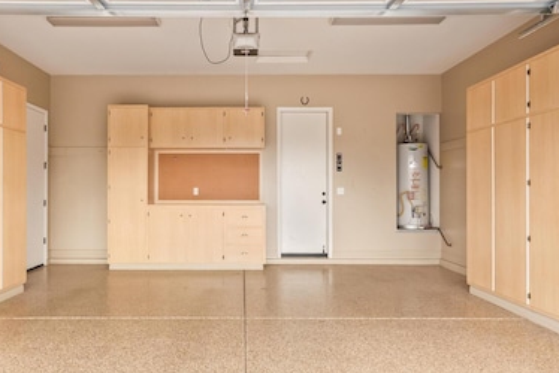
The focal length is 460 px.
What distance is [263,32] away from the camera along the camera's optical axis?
16.9 ft

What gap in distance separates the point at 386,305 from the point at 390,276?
5.08 ft

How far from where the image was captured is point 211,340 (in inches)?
138

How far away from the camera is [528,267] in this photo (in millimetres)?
4322

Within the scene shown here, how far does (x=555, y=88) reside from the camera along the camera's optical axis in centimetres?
396

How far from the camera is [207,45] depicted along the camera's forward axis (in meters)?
5.57

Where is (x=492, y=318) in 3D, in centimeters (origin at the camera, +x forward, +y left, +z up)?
(436, -191, -120)

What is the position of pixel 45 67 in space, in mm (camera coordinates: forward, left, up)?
(6388, 3440, 1745)

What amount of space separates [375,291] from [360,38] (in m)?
2.96

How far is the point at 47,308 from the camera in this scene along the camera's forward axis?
4.34 meters

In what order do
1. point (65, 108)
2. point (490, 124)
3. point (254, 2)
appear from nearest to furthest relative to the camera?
point (254, 2) → point (490, 124) → point (65, 108)

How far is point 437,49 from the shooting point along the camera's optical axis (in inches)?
238

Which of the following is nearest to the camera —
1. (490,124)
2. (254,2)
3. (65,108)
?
(254,2)

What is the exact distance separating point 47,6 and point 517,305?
505cm

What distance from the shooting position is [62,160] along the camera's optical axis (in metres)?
6.79

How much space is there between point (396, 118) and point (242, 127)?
8.23 ft

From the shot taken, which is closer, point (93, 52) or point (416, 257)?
point (93, 52)

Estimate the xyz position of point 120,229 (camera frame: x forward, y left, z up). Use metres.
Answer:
(6.35, 2.29, -0.61)

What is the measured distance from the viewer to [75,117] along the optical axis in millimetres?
6810

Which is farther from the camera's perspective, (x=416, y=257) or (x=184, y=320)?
(x=416, y=257)

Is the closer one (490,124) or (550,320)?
(550,320)

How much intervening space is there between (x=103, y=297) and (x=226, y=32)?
3.26 m

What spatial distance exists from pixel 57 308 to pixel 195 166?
3.20m
